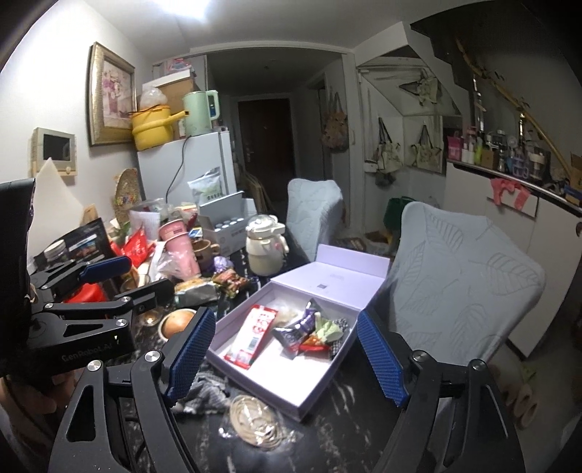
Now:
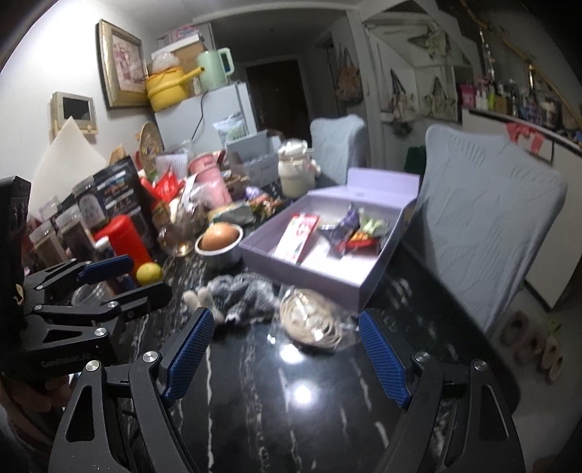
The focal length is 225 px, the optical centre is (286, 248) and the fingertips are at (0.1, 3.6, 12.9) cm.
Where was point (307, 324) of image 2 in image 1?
[251, 427]
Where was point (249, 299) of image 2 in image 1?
[203, 397]
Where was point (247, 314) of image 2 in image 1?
[202, 407]
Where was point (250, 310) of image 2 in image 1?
[205, 405]
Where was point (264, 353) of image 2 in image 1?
[216, 442]
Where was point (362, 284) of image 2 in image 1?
[302, 403]
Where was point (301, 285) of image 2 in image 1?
[249, 392]
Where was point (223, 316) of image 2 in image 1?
[182, 407]
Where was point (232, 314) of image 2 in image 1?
[189, 407]
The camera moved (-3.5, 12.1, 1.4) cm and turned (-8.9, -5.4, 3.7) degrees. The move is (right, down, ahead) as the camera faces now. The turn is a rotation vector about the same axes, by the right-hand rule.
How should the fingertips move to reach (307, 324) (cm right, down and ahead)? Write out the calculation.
Match in image 1: (251, 427)
Lens distortion: too large to triangulate
Depth ≈ 26.3 cm
Right of the camera ≈ 2.5 cm
Down from the camera ≈ 9.3 cm
From the fingertips = (right, down, depth) - fingertips = (2.5, 9.3, 26.3) - (0.1, 3.6, 12.9) = (2.4, 5.7, 13.4) cm
Between the fingers? no
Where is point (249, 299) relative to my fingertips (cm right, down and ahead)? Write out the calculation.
Match in image 1: (203, 397)
Lens distortion: too large to triangulate
Depth ≈ 30.0 cm
Right of the camera ≈ -5.1 cm
Down from the camera ≈ 7.0 cm
From the fingertips = (right, down, depth) - fingertips = (-5.1, 7.0, 30.0) - (0.1, 3.6, 12.9) = (-5.2, 3.4, 17.1) cm
Between the fingers? no
